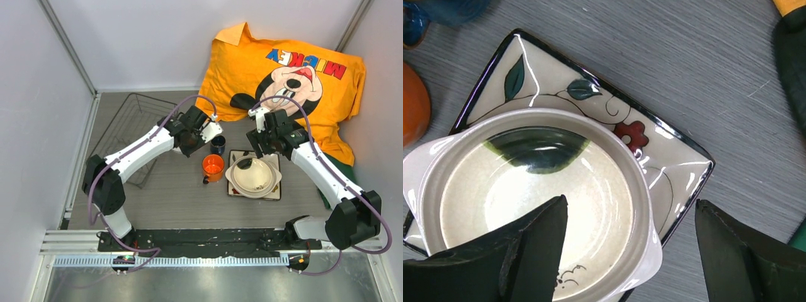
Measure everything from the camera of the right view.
Prompt: What is the forward (approach-axis) distance from the jaw tips to the large cream bowl @ (507, 193) (millimetres)?
Response: 58 mm

Prompt: Which way is the square flowered plate @ (680, 155) from the gripper, left or right?
Response: right

Prompt: Compared with the jaws, is the large cream bowl @ (507, 193) on the left or the right?
Response: left

Prompt: How far do the arm's fingertips sit from the orange mug @ (409, 103) (millimetres)?
Response: 183 mm

Prompt: Is the blue cup @ (439, 9) less than 100 mm from the gripper's fingertips? Write 1 for yes and 0 for no.
Response: 0

Prompt: How far should the end effector advance along its axis to be level with the square flowered plate @ (680, 155) (millimetres)?
Response: 103 mm

